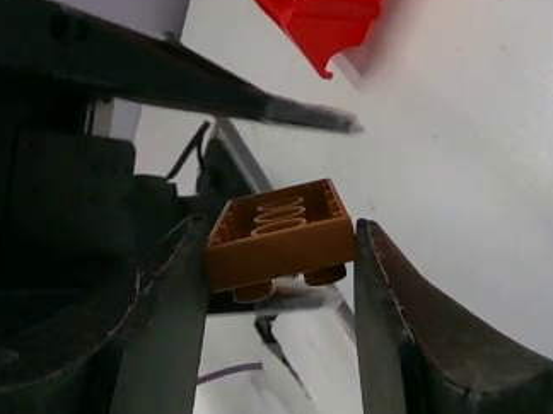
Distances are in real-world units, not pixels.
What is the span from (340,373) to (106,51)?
1.395ft

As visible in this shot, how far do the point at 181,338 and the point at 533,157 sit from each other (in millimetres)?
302

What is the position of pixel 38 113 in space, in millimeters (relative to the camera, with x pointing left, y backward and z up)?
(63, -179, 25)

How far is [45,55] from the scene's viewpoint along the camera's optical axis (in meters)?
0.154

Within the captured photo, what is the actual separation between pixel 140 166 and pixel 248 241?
790 millimetres

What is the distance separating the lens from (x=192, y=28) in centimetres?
76.1

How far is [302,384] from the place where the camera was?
59.8cm

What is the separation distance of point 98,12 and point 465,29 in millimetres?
509

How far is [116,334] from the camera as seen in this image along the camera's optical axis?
0.281 feet

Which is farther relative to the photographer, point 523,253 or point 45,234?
point 523,253

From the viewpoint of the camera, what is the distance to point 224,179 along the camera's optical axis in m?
0.676

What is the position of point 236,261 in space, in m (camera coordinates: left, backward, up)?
(0.008, -0.142, -0.011)

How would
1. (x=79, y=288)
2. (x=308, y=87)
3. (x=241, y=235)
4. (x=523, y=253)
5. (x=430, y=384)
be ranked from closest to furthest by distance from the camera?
(x=430, y=384) → (x=241, y=235) → (x=79, y=288) → (x=523, y=253) → (x=308, y=87)

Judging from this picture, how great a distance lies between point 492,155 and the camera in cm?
39.4

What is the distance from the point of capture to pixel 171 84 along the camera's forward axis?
167mm

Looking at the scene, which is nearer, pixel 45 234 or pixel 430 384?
pixel 430 384

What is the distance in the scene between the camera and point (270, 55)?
61.0 cm

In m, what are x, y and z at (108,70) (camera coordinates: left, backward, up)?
(0.041, -0.162, 0.033)

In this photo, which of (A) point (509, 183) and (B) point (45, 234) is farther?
(A) point (509, 183)

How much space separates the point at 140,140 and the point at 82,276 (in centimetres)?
72.8

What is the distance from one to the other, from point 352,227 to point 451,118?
11.88 inches

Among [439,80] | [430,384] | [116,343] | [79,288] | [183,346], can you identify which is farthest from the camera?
[439,80]

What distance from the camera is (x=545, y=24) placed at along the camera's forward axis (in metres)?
0.352
